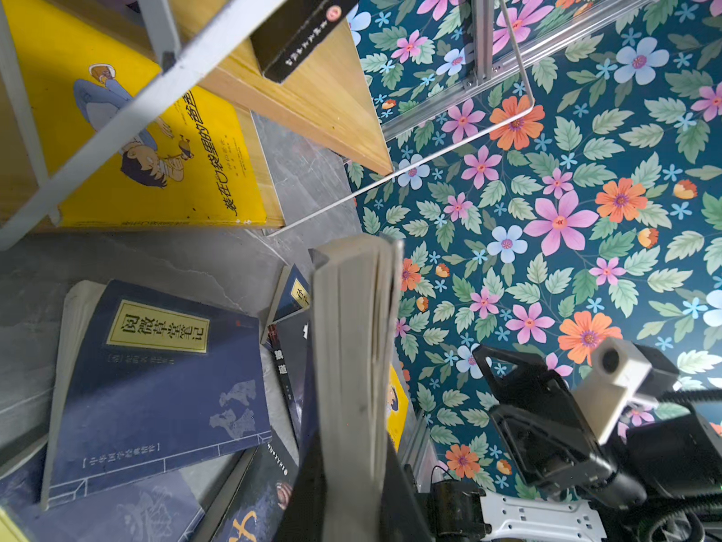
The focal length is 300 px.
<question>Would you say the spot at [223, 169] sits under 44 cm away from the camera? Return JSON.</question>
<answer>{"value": true}</answer>
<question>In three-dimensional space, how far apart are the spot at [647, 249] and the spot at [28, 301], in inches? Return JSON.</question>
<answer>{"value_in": 37.9}</answer>
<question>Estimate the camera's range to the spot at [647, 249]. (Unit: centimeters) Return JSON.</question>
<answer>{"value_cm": 66.5}</answer>
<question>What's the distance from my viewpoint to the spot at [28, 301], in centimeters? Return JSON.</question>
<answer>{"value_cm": 19.8}</answer>
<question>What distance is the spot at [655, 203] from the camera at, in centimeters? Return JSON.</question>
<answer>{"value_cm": 65.7}</answer>
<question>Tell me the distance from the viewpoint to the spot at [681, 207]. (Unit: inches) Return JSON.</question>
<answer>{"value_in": 25.2}</answer>
